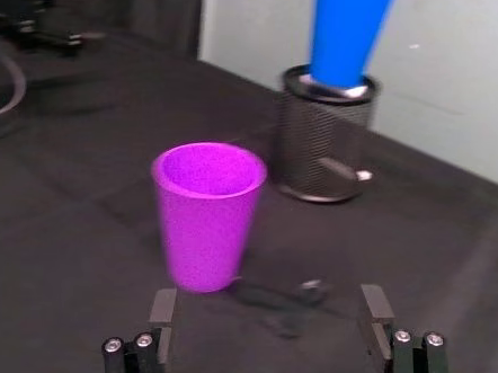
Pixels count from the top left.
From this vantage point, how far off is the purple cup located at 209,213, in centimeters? 24.4 cm.
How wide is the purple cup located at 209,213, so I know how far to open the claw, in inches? 2.2 in.
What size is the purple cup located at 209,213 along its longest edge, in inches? 3.8 in.
